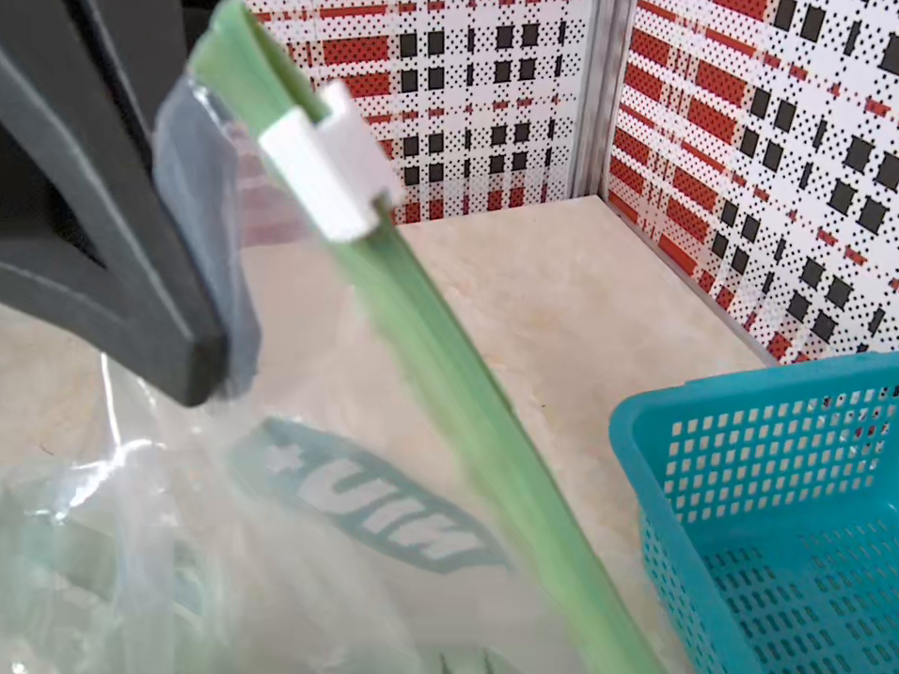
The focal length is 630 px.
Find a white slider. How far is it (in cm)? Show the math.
Location: (334, 164)
Edge pixels: (295, 197), (375, 141)
Apparent size = √((375 - 295)² + (197 - 141)²) = 98 px
Real size ≈ 1.3 cm
Distance = focal length × real size / apparent size = 630 × 1.3 / 98 = 8.4 cm
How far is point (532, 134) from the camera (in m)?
0.780
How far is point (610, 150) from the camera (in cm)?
79.4
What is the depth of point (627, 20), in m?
0.702
